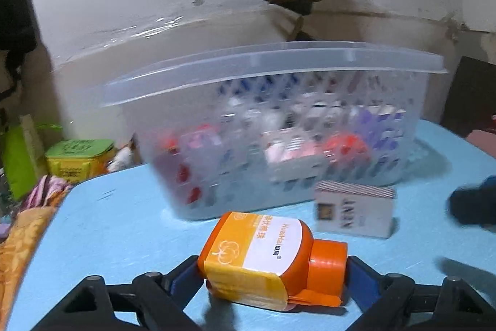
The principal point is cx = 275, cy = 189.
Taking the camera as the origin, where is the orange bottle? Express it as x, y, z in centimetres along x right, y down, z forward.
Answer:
(-0.2, 2.9, 13.4)
